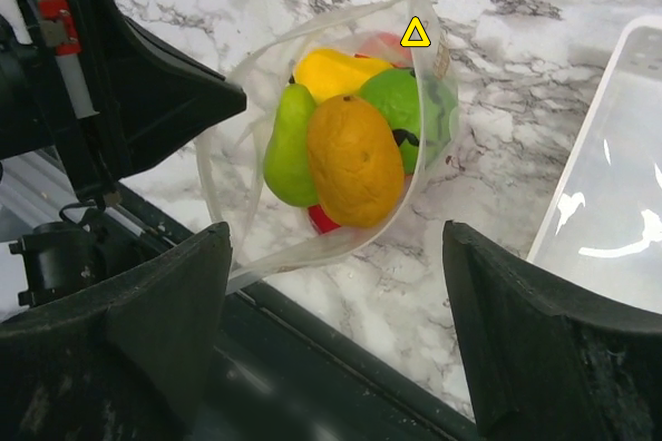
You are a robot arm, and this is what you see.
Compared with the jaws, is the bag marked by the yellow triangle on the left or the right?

right

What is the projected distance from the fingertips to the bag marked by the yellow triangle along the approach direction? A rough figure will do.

about 129 millimeters

